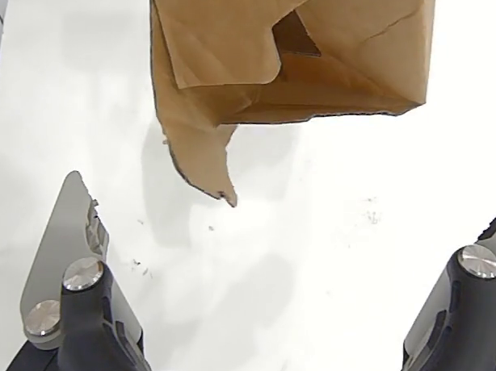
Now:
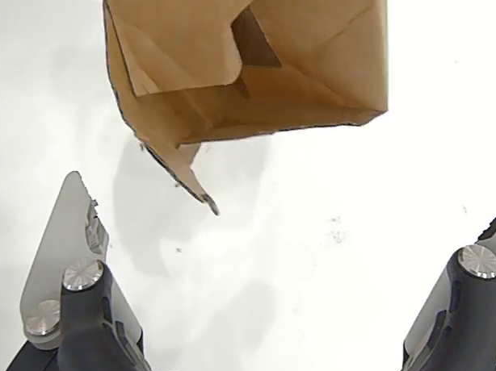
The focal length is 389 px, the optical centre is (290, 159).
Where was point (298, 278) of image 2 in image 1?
[329, 260]
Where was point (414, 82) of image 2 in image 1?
[453, 56]
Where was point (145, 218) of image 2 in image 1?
[174, 195]
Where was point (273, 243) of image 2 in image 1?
[305, 223]
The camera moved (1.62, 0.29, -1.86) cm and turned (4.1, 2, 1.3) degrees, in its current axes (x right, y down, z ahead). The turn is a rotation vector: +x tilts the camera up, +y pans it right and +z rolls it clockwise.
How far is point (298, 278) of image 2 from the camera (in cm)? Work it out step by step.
In image 1: (329, 260)
Lens distortion: small
Without the rotation = (329, 260) rotated by (-4.1, -2, -1.3) degrees = (319, 289)
Parallax in x = 319 − 298 = 21 px
Pixels from centre = 319 − 290 = 29 px
Depth = (focal length × move right − pixels from centre × move ahead) ÷ parallax = (389 × 1.62 − 29 × (-1.86)) ÷ 21 = (630.18 − (-53.94)) ÷ 21 = 684.12 ÷ 21 = 32.6 cm
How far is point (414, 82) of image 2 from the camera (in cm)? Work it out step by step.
In image 1: (453, 56)
Lens distortion: too large to triangulate
Depth by eye ≈ 42.5 cm
